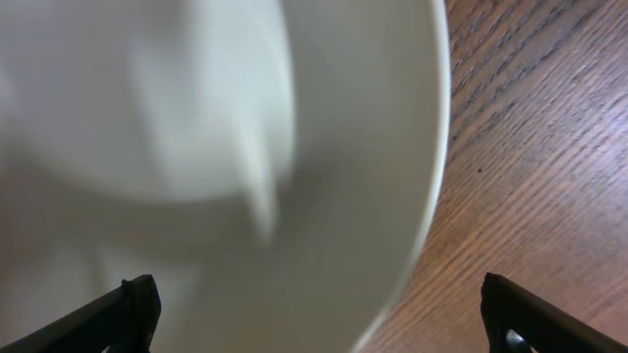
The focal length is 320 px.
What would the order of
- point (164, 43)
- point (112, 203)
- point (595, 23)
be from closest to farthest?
point (595, 23), point (164, 43), point (112, 203)

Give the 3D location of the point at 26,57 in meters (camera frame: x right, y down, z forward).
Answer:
(-0.115, -0.048, 0.127)

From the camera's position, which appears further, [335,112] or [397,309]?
[397,309]

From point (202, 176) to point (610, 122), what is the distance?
14.2 cm

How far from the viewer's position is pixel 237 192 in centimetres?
13.0

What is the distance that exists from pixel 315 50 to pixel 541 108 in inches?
2.95

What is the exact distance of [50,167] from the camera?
141 millimetres

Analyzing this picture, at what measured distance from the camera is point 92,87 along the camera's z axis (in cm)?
12.8

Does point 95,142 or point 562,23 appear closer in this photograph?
point 562,23

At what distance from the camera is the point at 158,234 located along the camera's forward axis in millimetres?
143

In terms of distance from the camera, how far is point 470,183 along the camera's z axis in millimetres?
113

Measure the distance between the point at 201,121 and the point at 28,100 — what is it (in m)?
0.078

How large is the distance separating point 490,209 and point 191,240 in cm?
12.1

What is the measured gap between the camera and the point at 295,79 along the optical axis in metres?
0.112

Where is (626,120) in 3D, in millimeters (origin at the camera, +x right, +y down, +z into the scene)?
(97, -17, 99)

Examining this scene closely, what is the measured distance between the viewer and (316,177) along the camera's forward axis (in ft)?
0.394

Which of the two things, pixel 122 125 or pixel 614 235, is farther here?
pixel 122 125

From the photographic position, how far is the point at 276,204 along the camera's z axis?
5.05 inches

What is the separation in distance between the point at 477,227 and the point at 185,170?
11.5 centimetres

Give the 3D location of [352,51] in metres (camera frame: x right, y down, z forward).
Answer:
(0.012, -0.040, 0.103)

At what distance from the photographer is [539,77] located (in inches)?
3.92

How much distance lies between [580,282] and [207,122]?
150 millimetres

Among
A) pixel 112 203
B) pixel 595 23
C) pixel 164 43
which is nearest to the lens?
pixel 595 23
